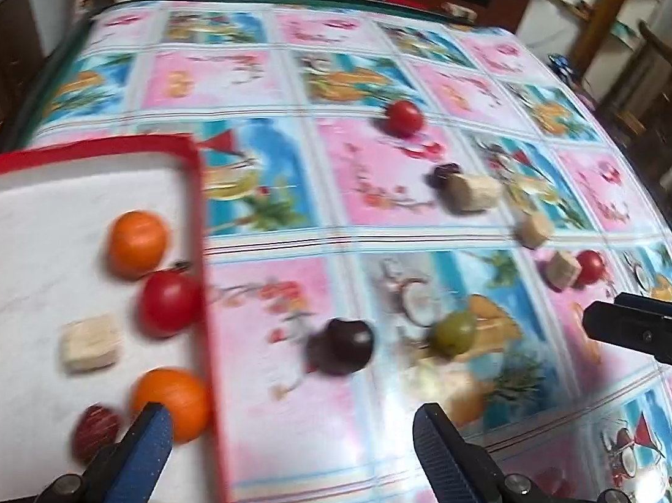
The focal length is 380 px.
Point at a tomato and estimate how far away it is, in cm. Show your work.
Position in the image: (168, 300)
Opposite edges: (167, 269), (170, 337)
Apparent span = √((170 - 167)² + (337 - 269)²) = 68 px
True span ≈ 3.4 cm
Depth = focal length · true span / apparent span = 380 · 3.4 / 68 = 19.0 cm
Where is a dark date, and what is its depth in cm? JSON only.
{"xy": [95, 430], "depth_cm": 14.9}
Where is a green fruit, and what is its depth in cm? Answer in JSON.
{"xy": [453, 330], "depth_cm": 19.8}
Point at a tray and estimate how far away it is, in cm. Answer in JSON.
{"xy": [27, 270], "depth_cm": 19.2}
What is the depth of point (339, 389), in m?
0.194
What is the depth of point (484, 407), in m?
0.196
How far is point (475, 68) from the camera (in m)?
0.411
